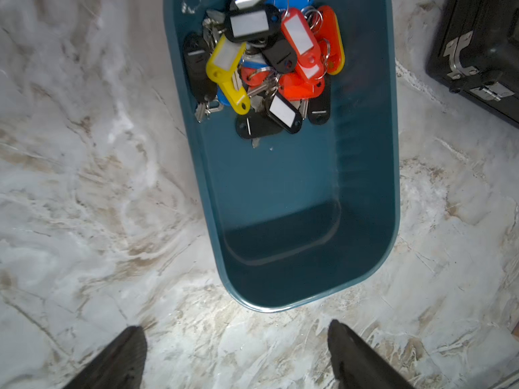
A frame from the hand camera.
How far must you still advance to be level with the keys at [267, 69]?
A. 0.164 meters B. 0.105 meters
A
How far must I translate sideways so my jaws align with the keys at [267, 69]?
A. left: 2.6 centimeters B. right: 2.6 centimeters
B
